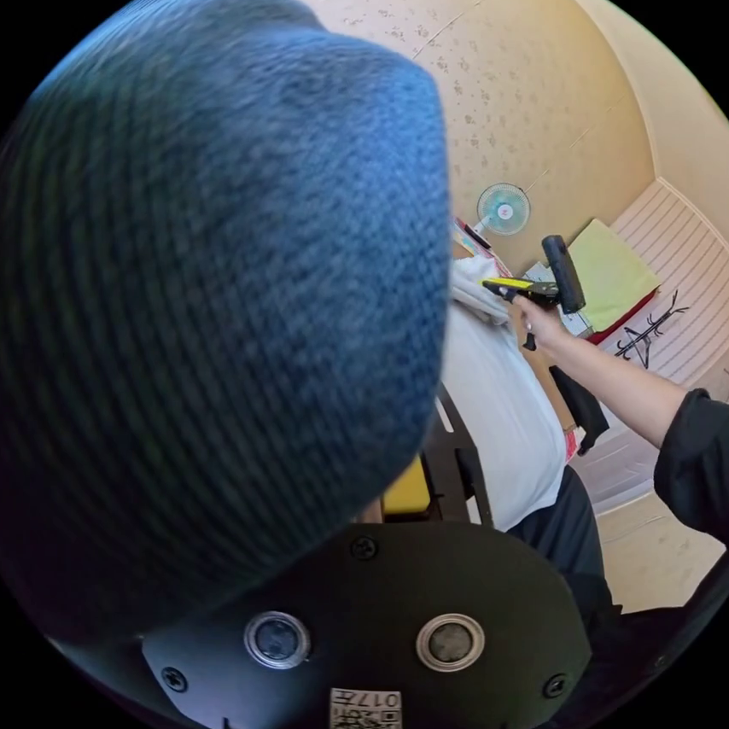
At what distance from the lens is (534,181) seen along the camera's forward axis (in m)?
1.601

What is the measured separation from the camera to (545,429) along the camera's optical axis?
446 mm

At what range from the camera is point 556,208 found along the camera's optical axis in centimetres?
186.4

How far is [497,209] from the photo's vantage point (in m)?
1.610

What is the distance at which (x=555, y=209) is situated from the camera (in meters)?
1.871

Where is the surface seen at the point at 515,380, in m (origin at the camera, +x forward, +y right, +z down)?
(0.499, 0.354, 0.038)

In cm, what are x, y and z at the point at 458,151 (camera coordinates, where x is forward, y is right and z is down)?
(139.1, 74.6, -172.6)

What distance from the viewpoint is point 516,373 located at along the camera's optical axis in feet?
1.712

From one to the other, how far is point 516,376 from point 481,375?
161 mm

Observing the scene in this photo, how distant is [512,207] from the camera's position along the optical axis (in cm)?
154.6

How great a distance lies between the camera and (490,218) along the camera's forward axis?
1.713 m

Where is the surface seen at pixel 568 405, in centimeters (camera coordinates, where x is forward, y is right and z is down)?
(71.9, 78.3, 16.0)

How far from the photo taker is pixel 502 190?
145.3 centimetres
